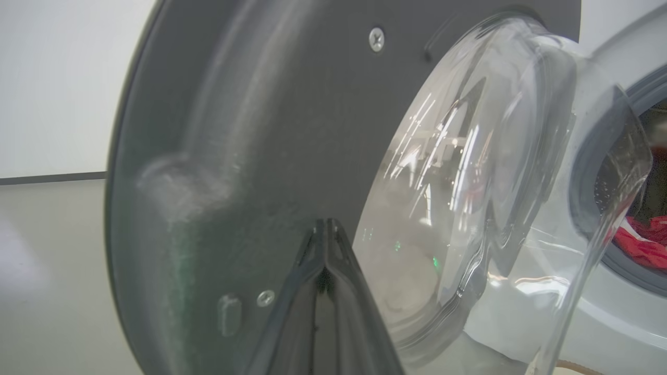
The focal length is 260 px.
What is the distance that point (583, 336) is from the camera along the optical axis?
387 millimetres

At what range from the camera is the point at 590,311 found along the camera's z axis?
0.377 m

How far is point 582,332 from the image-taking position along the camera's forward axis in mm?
387

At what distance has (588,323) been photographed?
38.0cm

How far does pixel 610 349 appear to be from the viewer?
1.200 feet

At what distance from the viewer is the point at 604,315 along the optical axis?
0.367m

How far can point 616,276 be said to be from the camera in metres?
0.350
